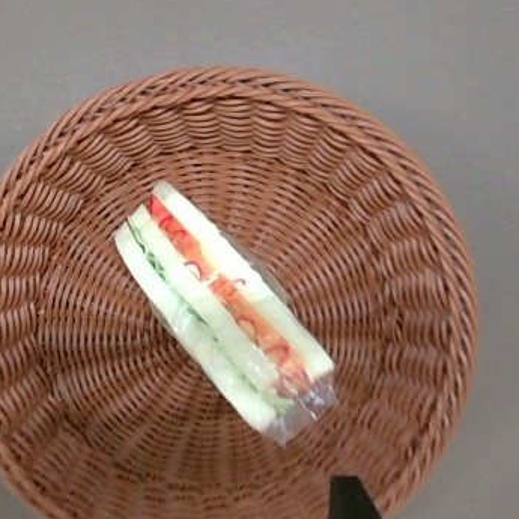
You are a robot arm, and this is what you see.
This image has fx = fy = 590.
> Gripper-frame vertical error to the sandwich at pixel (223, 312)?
2.7 centimetres up.
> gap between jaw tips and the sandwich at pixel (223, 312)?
Approximately 12.1 centimetres.
